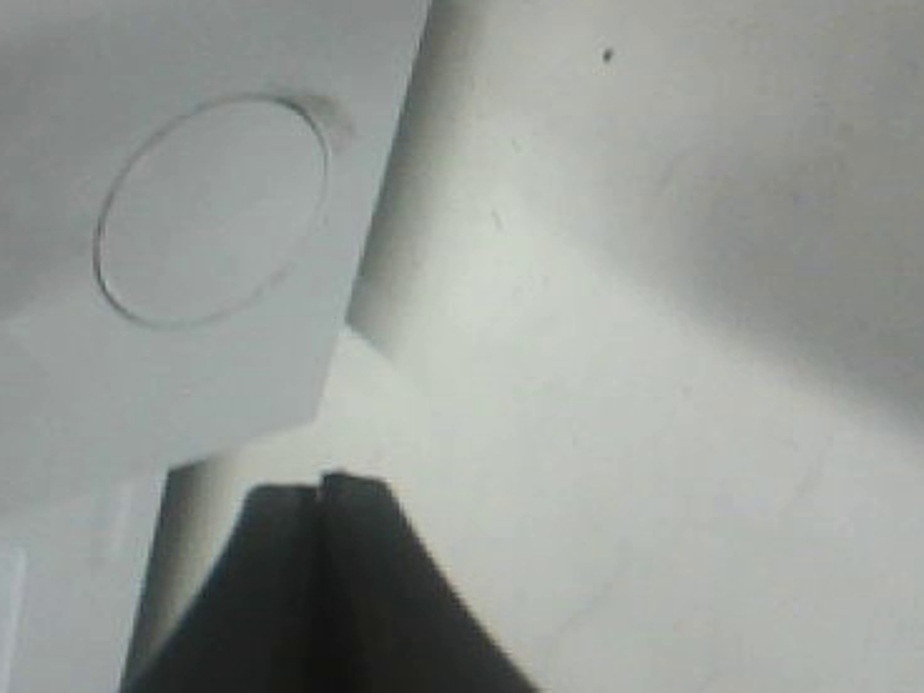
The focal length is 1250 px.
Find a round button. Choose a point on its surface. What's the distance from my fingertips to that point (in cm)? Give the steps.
Where the fingertips would meet: pixel (313, 573), depth ≈ 12.0 cm
Round button: pixel (214, 209), depth ≈ 16.0 cm
Ahead = object depth − fingertip depth = 16.0 − 12.0 = 4.0 cm
Right of the fingertips ≈ -1.3 cm
Down from the fingertips ≈ -3.6 cm
Straight-line distance = √(ahead² + right² + down²) = √(4.0² + (-1.3)² + (-3.6)²) = 5.5 cm
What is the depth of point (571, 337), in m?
0.177
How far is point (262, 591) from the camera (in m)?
0.093
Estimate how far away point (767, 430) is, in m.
0.154
